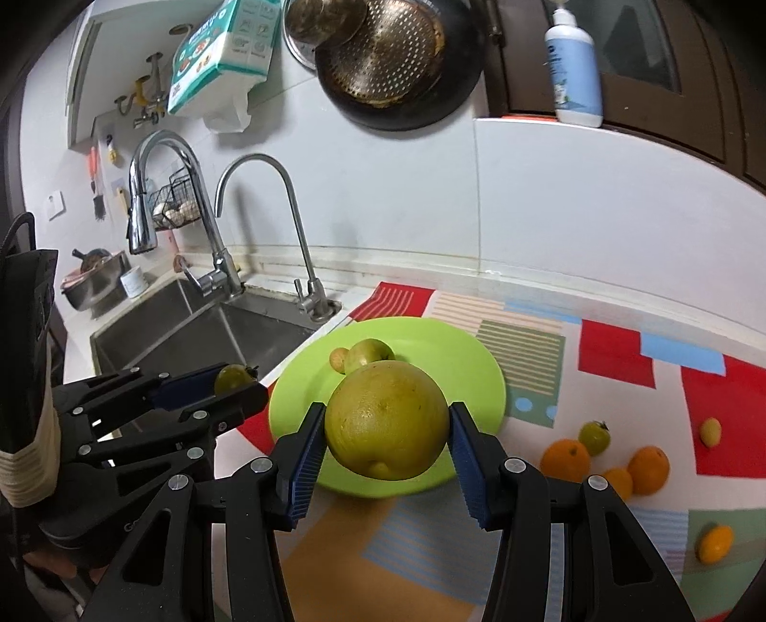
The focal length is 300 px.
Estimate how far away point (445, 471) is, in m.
0.19
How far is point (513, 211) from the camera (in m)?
0.32
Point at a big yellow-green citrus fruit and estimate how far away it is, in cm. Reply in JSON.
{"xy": [387, 420], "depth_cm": 9.5}
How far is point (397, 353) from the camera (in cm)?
32.6
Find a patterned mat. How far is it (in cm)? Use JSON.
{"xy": [613, 354], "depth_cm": 27.0}
